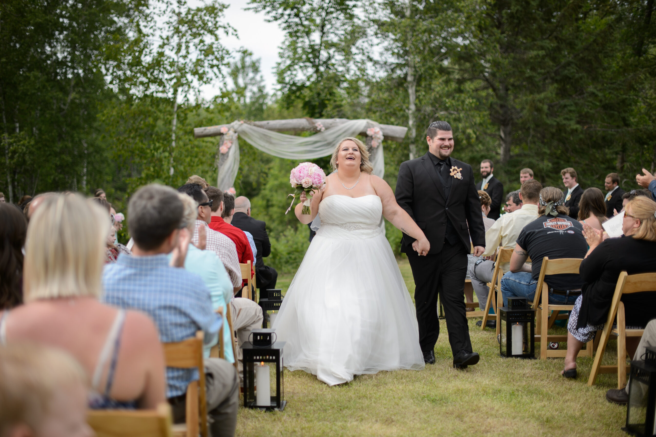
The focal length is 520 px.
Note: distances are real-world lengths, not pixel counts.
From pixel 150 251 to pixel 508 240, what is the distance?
5087 millimetres

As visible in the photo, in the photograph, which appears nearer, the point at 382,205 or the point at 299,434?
the point at 299,434

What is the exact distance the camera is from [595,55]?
16531mm

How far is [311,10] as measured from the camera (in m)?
17.7

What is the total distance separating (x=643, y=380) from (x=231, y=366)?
8.13ft

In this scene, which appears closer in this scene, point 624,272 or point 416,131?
point 624,272

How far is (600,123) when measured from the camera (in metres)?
16.6

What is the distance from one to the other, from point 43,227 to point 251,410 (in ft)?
8.16

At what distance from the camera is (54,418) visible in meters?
1.26

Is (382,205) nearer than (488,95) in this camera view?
Yes

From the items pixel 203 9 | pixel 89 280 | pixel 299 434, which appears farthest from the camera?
pixel 203 9

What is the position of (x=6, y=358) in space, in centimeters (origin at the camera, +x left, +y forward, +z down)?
(74, 118, 32)

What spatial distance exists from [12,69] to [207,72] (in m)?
6.82

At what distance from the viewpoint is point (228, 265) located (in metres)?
3.93

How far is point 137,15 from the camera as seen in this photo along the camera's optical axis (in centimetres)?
1420

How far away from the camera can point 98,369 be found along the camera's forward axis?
171 cm

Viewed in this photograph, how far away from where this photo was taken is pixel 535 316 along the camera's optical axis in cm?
534

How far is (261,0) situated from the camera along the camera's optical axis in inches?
696

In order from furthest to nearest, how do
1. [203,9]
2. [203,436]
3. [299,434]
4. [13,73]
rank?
[13,73]
[203,9]
[299,434]
[203,436]

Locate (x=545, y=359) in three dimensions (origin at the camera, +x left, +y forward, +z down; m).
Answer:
(-2.11, 5.02, 1.37)

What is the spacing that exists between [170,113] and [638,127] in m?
13.9

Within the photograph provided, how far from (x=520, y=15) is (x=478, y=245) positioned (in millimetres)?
14504

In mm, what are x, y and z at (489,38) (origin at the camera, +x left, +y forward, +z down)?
(-5179, 16594, -5780)
